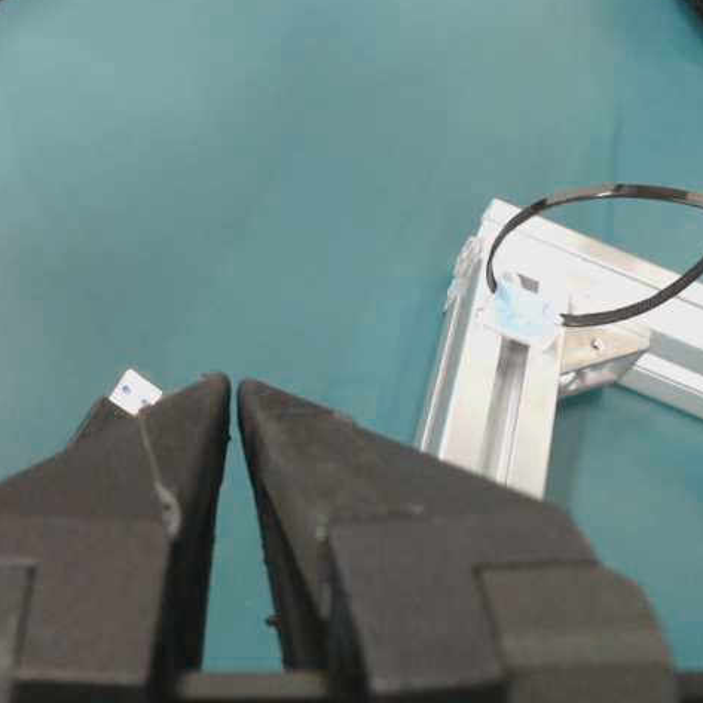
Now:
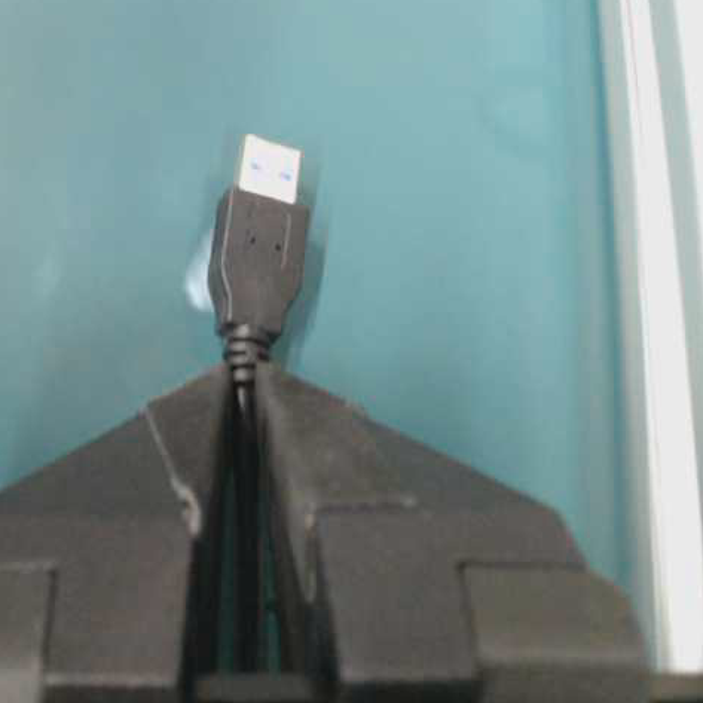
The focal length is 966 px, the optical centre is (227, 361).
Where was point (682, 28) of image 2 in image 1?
[453, 403]
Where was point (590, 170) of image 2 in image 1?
hidden
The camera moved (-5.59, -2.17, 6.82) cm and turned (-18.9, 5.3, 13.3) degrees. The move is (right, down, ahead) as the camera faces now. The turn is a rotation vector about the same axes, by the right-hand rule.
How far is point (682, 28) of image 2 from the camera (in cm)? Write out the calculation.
In image 1: (453, 403)
Lens distortion: small
Without the rotation = (453, 403) rotated by (18.9, -5.3, -13.3) degrees = (335, 36)
Shift in x = 335 - 682 = -347 px
Pixels from centre = 335 - 227 = 108 px
Depth = (focal length * move right - pixels from centre * move ahead) / shift = (966 * (-5.59) - 108 * 6.82) / (-347) = (-5399.94 - 736.56) / (-347) = -6136.5 / (-347) = 17.7 cm
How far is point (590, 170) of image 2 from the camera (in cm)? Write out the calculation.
In image 1: hidden, so can't triangulate
Depth ~ 19.3 cm
